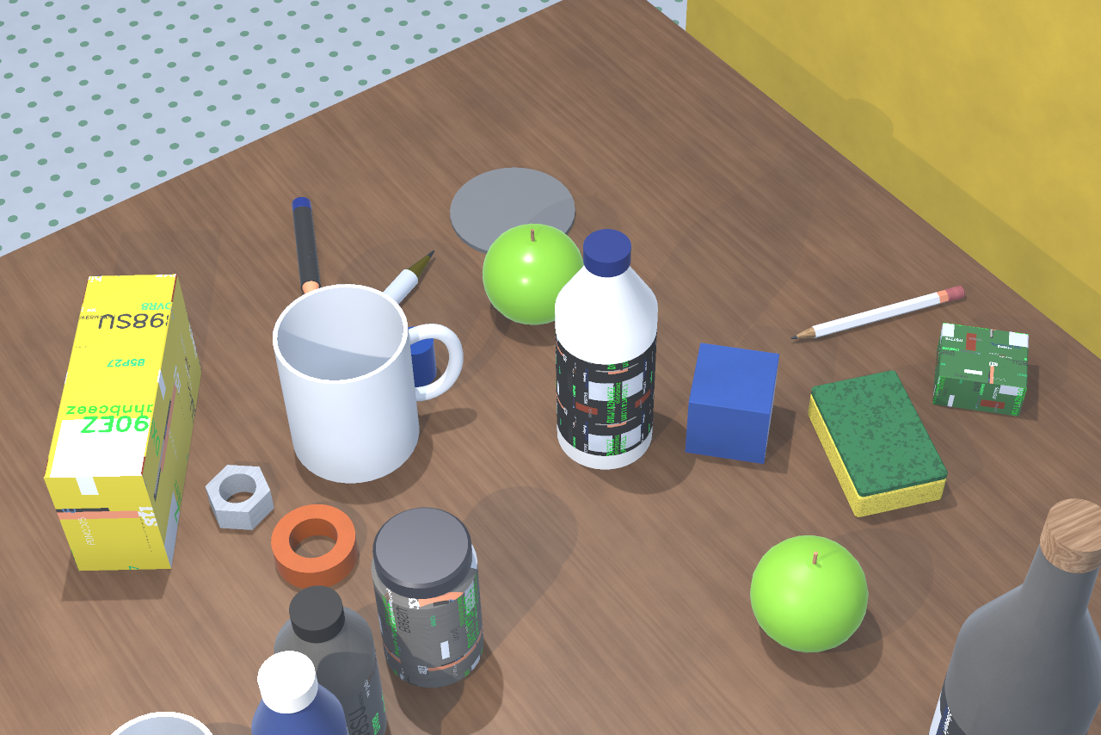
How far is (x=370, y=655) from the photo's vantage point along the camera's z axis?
39.27 inches

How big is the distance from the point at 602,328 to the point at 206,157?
177.6 cm

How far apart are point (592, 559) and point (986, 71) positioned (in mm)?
526

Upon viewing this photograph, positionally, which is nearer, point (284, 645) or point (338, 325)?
point (284, 645)

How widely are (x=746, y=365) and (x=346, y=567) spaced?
303 millimetres

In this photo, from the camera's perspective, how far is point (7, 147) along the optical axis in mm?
2772

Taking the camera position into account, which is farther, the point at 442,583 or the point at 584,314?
the point at 584,314

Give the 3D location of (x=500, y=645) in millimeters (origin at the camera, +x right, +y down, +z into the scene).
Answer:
(-32, 177, 1107)

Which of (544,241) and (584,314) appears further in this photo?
(544,241)

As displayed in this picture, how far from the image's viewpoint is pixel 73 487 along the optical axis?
108.1cm

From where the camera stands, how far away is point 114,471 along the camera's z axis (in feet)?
3.527

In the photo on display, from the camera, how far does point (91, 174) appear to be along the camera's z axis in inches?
107.39

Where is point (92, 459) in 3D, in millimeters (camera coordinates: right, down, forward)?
(-285, 57, 1082)

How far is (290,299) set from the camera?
4.301 ft

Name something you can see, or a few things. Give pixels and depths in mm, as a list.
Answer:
- bottle (605, 356): 1111 mm
- pencil (882, 313): 1281 mm

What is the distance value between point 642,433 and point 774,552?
148mm

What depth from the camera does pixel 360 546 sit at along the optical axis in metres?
1.159

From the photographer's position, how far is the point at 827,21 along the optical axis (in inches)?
59.32
